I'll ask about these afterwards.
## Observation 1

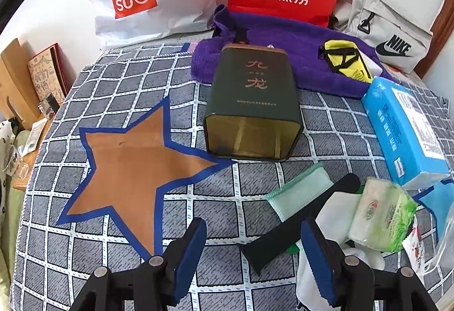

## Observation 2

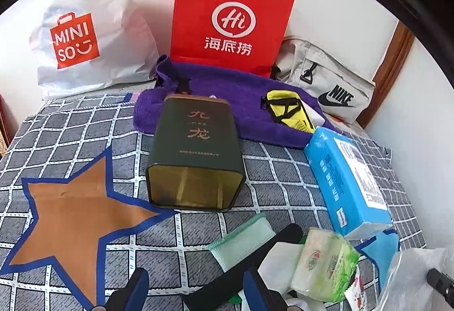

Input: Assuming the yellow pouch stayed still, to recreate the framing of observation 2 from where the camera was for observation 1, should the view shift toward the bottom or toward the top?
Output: toward the top
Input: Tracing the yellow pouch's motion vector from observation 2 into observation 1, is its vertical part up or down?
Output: up
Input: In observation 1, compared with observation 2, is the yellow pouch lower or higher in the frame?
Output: higher
